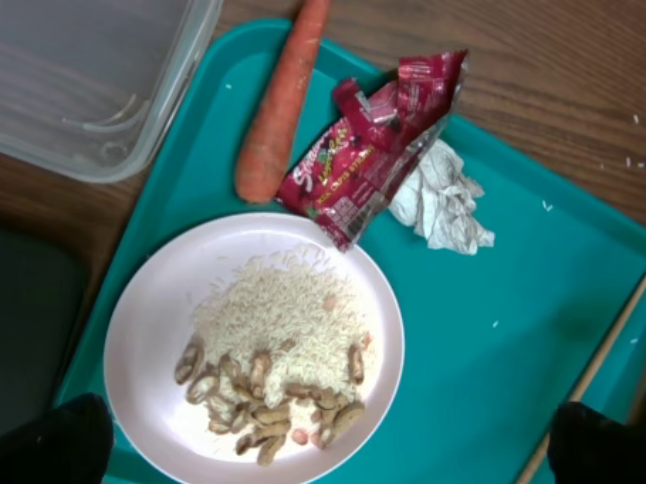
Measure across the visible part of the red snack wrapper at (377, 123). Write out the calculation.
Real size ≈ 11.1 cm
Edges: (309, 218), (426, 57)
Size in pixels = √((426 − 309)² + (218 − 57)²) = 199 px
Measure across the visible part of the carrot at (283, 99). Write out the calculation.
Real size ≈ 2.2 cm
Edges: (264, 94), (302, 104)
Size in pixels = √((302 − 264)² + (104 − 94)²) = 39 px
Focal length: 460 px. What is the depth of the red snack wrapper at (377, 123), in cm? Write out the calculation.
Distance = focal length × real size ÷ size in pixels = 460 × 11.1 ÷ 199 = 25.7 cm
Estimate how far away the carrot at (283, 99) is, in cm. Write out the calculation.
Distance = focal length × real size ÷ size in pixels = 460 × 2.2 ÷ 39 = 25.9 cm
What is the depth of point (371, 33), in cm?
29.5
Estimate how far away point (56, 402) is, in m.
0.269
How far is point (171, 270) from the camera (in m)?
0.275
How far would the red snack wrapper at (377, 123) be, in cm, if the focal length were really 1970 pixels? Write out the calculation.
Distance = focal length × real size ÷ size in pixels = 1970 × 11.1 ÷ 199 = 109.9 cm
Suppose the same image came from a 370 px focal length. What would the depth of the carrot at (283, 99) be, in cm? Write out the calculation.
Distance = focal length × real size ÷ size in pixels = 370 × 2.2 ÷ 39 = 20.9 cm
